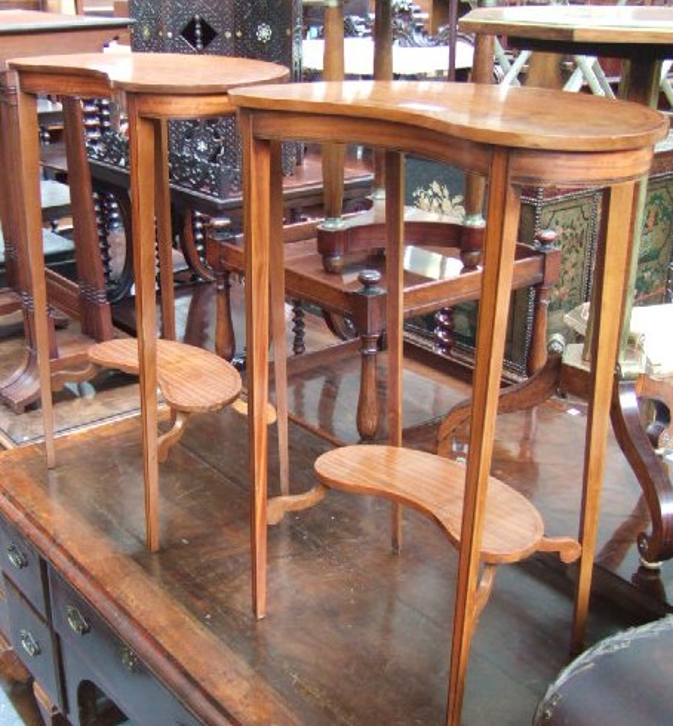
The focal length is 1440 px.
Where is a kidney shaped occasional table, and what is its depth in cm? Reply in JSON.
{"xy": [151, 214], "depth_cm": 208.1}
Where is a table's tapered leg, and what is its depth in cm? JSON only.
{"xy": [257, 348], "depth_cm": 193.6}
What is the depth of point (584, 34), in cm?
190.9
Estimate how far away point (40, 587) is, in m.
2.371
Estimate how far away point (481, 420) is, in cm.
166.7
